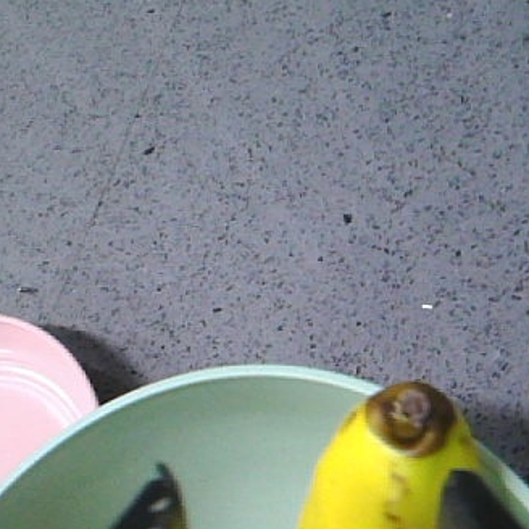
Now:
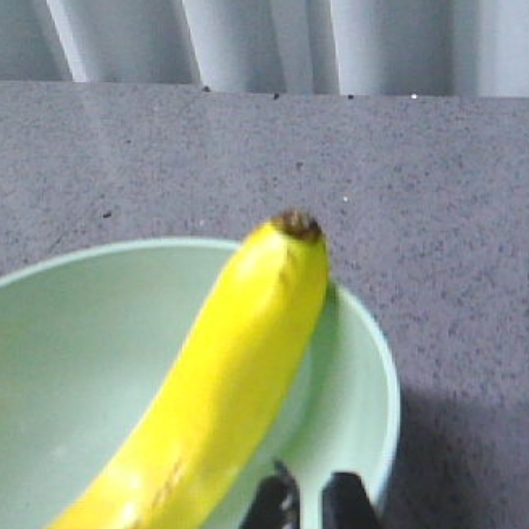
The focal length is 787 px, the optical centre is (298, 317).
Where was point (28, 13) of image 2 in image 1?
out of view
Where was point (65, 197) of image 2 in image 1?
[93, 125]
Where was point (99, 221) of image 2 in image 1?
[141, 162]
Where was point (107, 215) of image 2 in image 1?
[149, 150]
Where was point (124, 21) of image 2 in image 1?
out of view
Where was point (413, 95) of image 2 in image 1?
out of view
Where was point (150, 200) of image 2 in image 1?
[198, 116]
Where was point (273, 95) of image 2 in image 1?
out of view
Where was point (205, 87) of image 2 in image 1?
out of view
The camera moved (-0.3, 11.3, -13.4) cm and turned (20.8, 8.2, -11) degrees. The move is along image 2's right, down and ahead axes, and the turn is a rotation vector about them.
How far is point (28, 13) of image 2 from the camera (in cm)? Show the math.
Match in image 1: out of view, so can't triangulate
Depth ≈ 68.4 cm
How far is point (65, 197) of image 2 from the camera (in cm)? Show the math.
Match in image 1: (93, 125)
Lens distortion: small
Without the rotation = (93, 125) rotated by (-20.8, -8.2, 11) degrees = (-11, 364)
Disparity in y = 364 - 197 = 167 px
Pixels from centre = 364 - 317 = 47 px
Depth = (focal length * move down - pixels from centre * move ahead) / disparity = (787 * 11.3 - 47 * (-13.4)) / 167 = (8893.1 - (-629.8)) / 167 = 9522.9 / 167 = 57.0 cm
